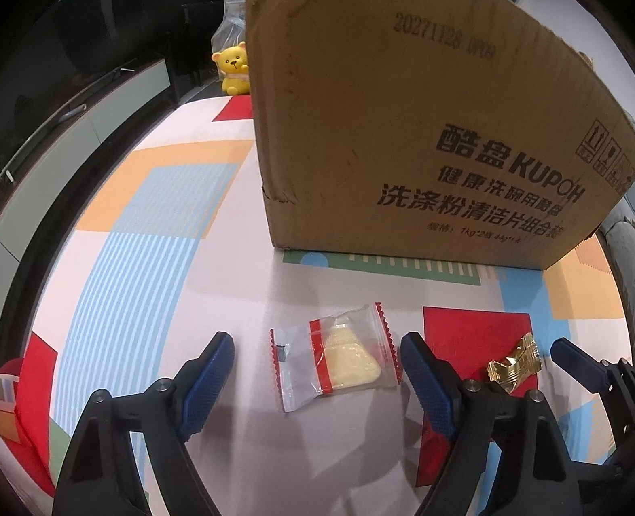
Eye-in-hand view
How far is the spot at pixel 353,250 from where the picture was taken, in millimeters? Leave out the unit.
146

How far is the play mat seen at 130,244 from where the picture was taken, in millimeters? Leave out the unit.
153

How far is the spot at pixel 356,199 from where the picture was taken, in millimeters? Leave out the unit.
109

